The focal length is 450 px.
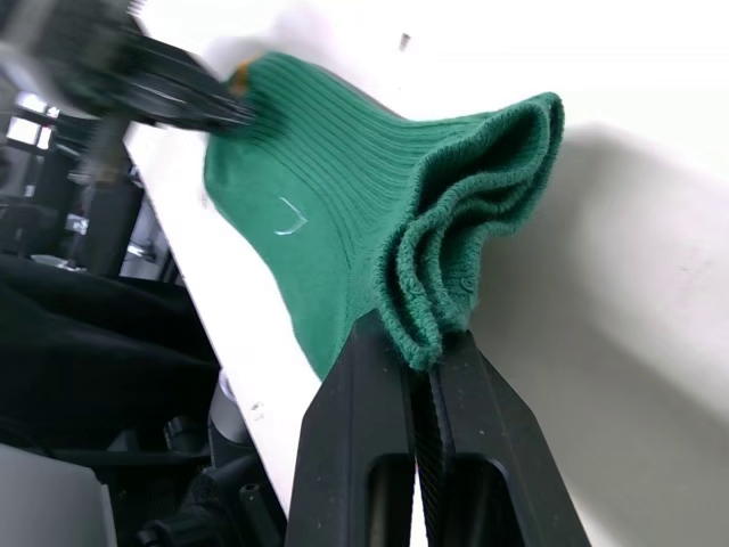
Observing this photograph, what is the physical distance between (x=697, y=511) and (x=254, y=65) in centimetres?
23.0

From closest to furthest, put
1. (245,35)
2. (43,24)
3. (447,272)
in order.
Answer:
1. (447,272)
2. (43,24)
3. (245,35)

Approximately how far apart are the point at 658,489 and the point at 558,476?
0.201 feet

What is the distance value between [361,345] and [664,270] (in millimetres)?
77

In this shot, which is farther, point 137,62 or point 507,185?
point 137,62

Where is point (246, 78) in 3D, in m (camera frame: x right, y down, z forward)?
(-0.058, -0.095, 0.217)

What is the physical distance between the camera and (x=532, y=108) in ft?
0.295

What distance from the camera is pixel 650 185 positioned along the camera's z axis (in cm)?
10.7

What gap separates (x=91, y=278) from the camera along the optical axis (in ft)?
2.647

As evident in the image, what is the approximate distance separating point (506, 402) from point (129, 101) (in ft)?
0.687

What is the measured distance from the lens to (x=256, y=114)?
206mm

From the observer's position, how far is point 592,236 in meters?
0.113

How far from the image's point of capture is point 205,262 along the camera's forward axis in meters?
0.261

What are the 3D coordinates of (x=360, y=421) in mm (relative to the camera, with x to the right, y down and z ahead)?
(0, 21, 63)

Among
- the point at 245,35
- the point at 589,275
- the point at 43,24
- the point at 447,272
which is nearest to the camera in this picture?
the point at 447,272

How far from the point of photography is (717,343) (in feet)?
0.311

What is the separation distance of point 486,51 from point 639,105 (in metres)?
0.054

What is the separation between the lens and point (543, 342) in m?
0.117

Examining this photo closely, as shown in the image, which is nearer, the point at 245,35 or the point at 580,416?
the point at 580,416

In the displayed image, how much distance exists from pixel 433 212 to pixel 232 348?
168 millimetres

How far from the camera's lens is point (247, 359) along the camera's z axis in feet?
0.699

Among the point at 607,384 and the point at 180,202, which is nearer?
the point at 607,384

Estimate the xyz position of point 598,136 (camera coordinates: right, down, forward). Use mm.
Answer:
(62, -36, 116)
